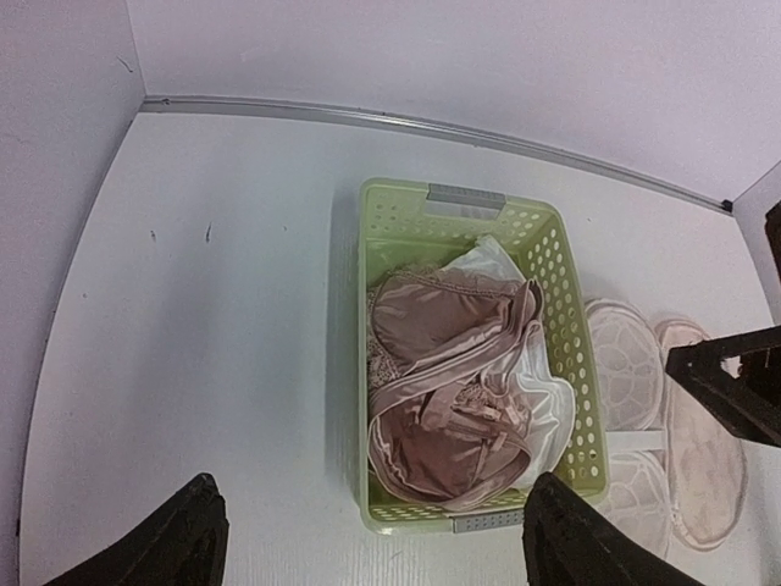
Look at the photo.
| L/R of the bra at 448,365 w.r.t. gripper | Right. |
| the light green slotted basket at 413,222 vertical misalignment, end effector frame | Down 32 millimetres. |
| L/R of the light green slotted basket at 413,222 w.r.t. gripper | Right. |
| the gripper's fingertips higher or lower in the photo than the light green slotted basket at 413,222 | Lower. |
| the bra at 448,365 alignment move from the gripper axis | Right 51 millimetres, down 92 millimetres. |
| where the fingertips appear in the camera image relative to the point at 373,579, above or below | Above. |
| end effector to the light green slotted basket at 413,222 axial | 338 millimetres. |
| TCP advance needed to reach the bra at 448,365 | 183 millimetres. |
